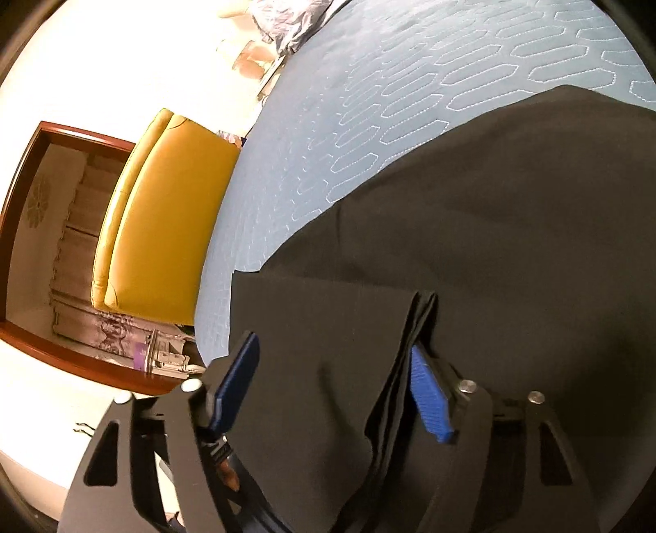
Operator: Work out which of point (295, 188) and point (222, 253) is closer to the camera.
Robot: Point (295, 188), it seems.
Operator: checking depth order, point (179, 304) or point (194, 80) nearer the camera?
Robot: Point (179, 304) is nearer the lens.
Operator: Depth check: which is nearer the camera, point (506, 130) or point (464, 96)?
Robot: Looks like point (506, 130).
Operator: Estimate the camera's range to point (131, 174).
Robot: That's 66.3 centimetres.
